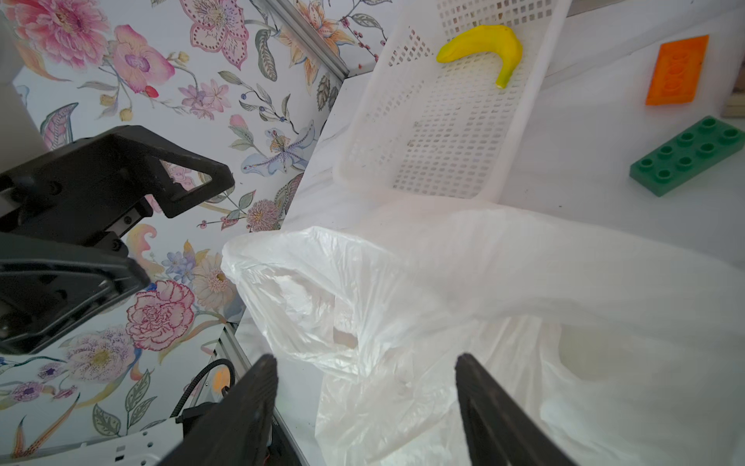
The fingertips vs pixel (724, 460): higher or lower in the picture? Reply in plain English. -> In the picture, the fingertips appear higher than pixel (724, 460).
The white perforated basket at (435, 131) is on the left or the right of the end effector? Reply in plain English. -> The side of the gripper that the white perforated basket at (435, 131) is on is the right.
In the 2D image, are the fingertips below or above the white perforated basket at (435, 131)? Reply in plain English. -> The fingertips appear below the white perforated basket at (435, 131) in the 2D image.
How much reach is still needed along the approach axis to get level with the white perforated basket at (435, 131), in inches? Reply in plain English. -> The forward offset of the white perforated basket at (435, 131) from the gripper's fingertips along the gripper's pointing direction is 15.5 inches.
